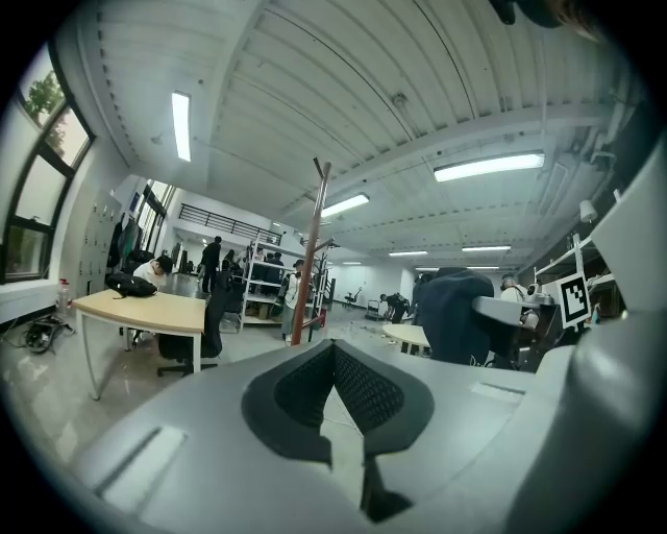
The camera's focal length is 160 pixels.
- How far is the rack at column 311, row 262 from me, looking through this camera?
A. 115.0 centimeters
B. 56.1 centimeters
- B
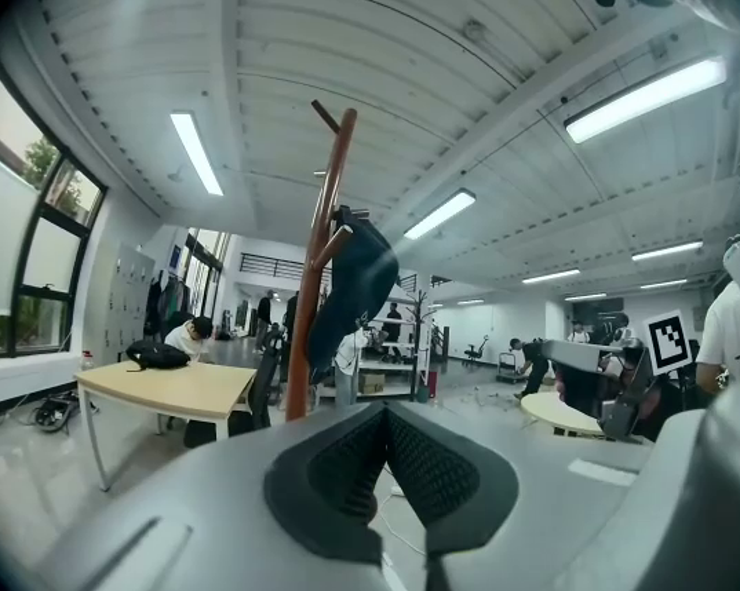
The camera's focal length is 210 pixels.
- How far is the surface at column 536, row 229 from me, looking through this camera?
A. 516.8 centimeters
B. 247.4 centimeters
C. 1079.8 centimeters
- B
